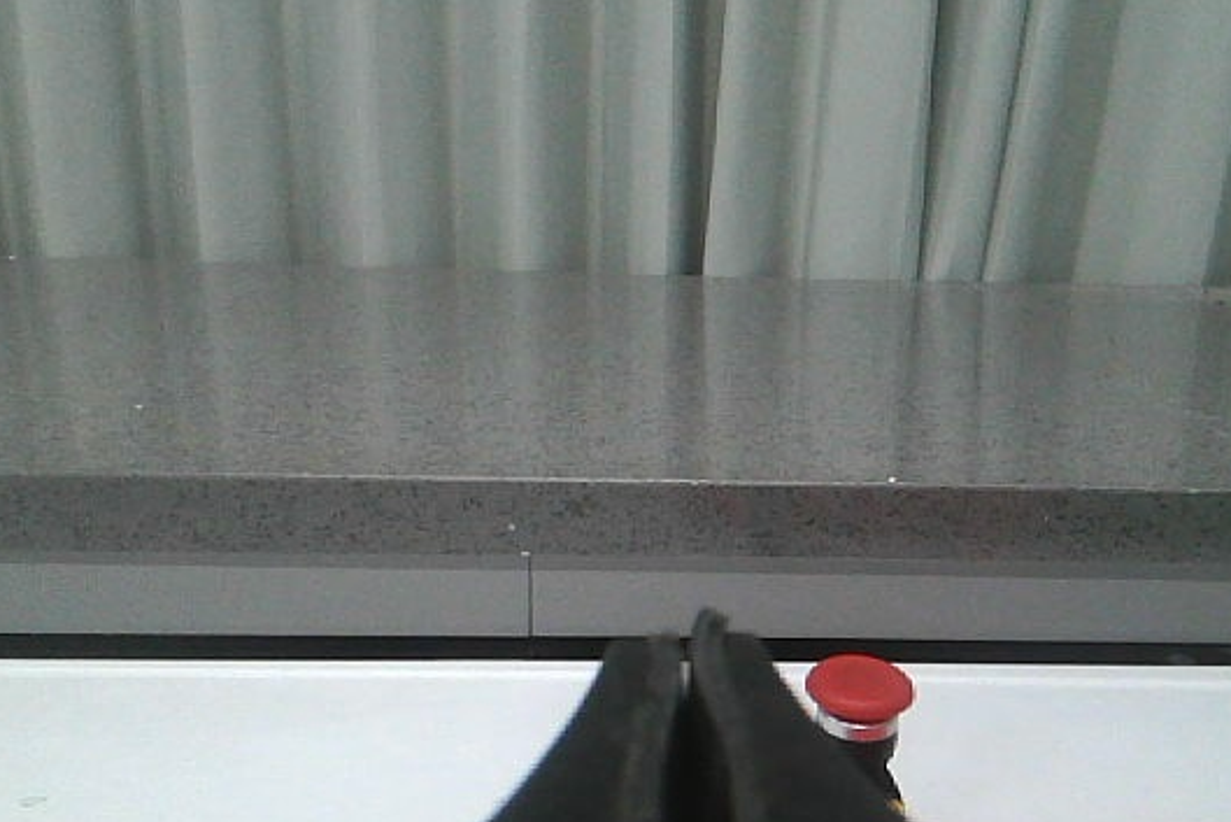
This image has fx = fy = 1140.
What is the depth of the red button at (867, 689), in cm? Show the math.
True span ~ 3.7 cm
Edge pixels: (808, 689), (913, 689)
Span in the image = 913 - 808 = 105 px
Depth = focal length * true span / span in the image = 1140 * 3.7 / 105 = 40.2 cm
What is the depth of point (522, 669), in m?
0.564
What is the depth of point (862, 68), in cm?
99.4
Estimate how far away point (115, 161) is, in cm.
104.8
